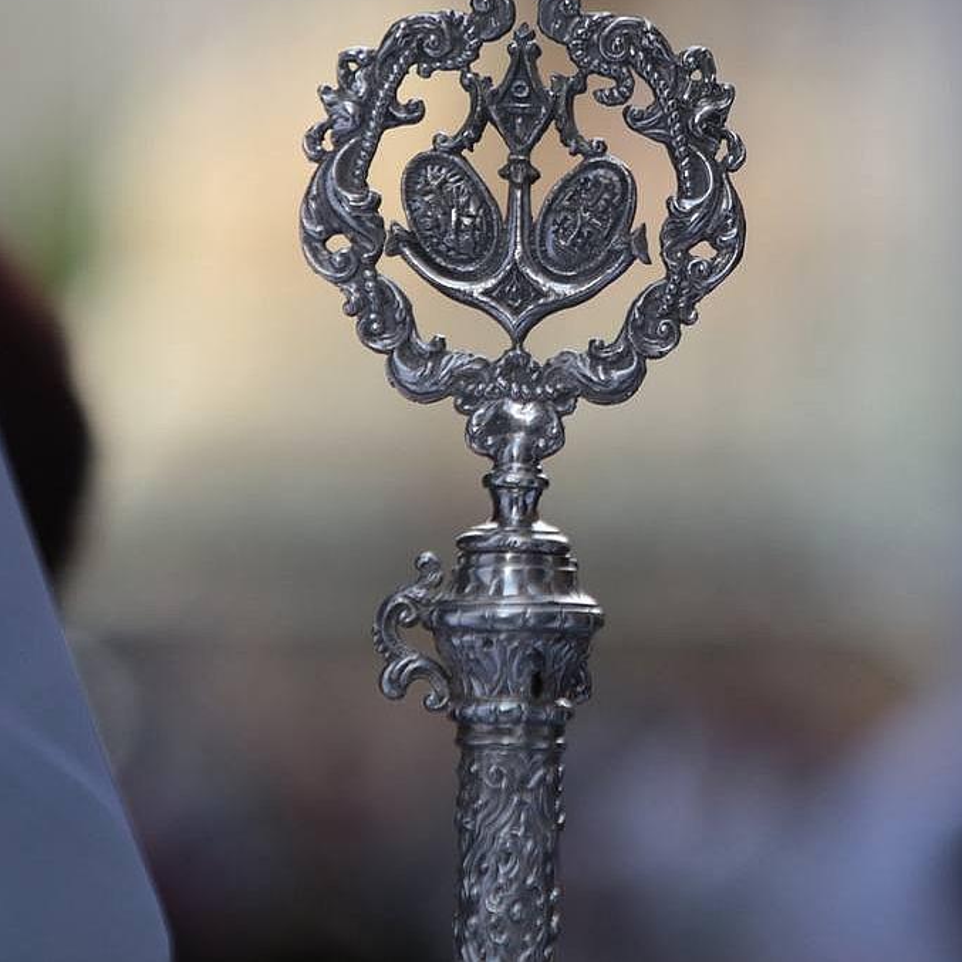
the surface at x=705, y=233 further than 200 cm from cam
=> no
I want to know how far the surface at x=630, y=56 is from the camera.
=> 113 cm
Guess how far the anchor-shaped ornament located at x=516, y=239 is from the lens.
=> 113 cm
Camera-to-surface at x=517, y=667 range?
=> 110 cm
Please give distance of the anchor-shaped ornament located at x=516, y=239 from the baroque scrollwork located at x=402, y=650.
=> 13 cm
How far would I have to move to get from the surface at x=539, y=266 to the surface at x=517, y=667 in a straight line?
=> 13 cm
Estimate how far from the lens the baroque scrollwork located at x=402, y=650 is.
=> 113 cm
